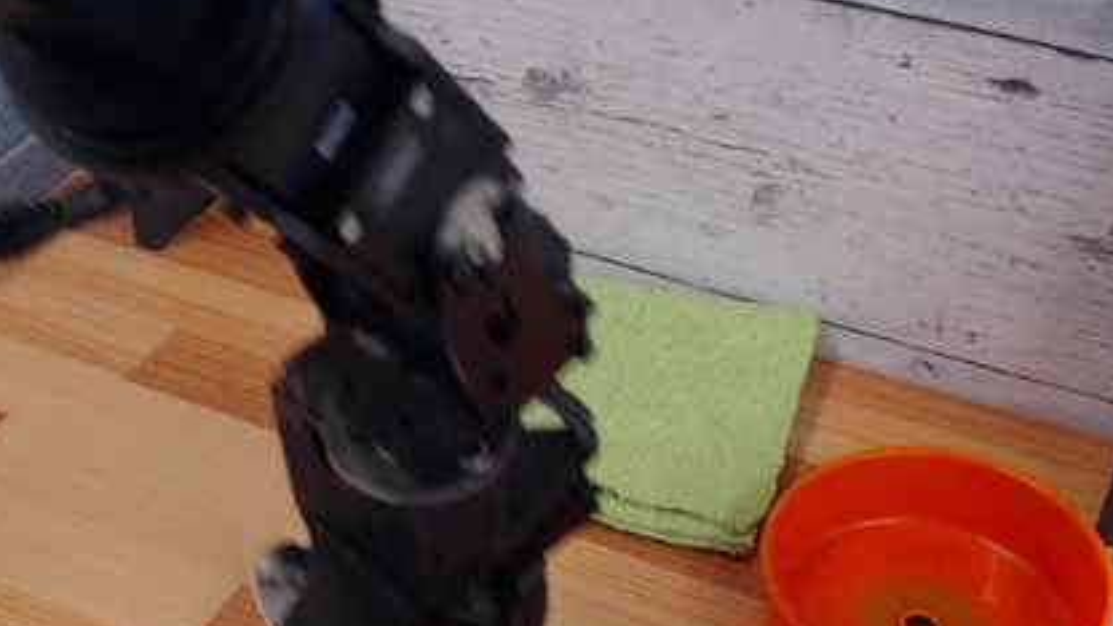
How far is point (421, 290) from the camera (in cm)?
28.0
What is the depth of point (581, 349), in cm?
33.5
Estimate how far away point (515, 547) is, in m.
0.393
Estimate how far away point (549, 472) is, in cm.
38.8
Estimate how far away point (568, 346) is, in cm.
32.9
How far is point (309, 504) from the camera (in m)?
0.382
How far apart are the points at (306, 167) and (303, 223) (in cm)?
0.8
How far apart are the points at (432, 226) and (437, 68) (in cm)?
2.8
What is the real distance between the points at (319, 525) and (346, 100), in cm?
15.3
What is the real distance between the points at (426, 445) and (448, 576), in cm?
5.2
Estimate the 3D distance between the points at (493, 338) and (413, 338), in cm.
1.7
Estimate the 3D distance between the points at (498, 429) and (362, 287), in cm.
3.9
